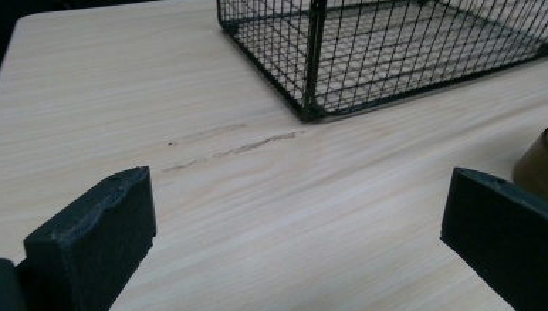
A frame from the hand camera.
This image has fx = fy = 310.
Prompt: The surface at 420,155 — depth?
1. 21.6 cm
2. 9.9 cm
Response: 1

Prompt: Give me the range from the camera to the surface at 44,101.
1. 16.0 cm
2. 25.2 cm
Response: 2

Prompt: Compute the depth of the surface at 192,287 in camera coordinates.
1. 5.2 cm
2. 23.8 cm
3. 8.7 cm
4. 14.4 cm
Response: 4

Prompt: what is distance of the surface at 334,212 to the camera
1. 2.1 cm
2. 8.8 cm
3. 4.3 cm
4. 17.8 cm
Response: 4

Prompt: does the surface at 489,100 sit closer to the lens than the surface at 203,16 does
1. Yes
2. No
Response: 1

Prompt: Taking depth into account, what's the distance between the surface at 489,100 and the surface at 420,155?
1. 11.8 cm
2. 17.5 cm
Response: 1

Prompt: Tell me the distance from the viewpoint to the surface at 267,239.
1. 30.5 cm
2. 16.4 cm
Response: 2

